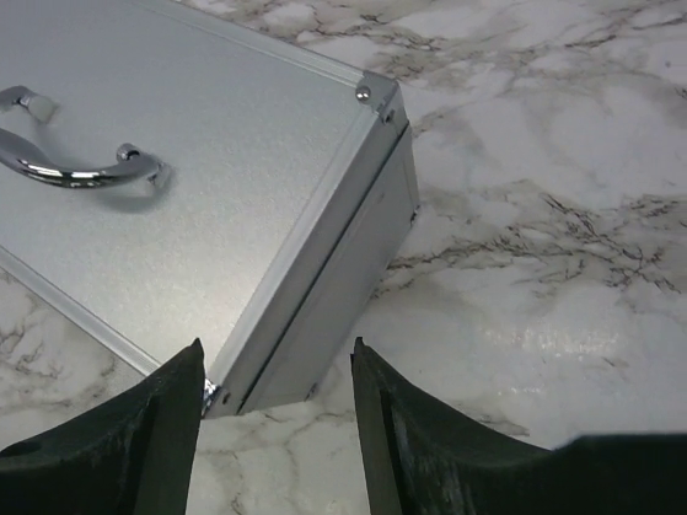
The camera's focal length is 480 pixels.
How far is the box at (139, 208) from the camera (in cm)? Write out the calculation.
Actual size ~ 15.3 cm
Edges: (74, 321), (245, 29)
Apparent size = sqrt((245 - 74)**2 + (321 - 29)**2) = 338 px
Depth = focal length * actual size / apparent size = 480 * 15.3 / 338 = 21.7 cm
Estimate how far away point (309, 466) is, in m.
0.335
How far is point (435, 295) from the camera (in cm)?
32.8
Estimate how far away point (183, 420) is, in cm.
12.2
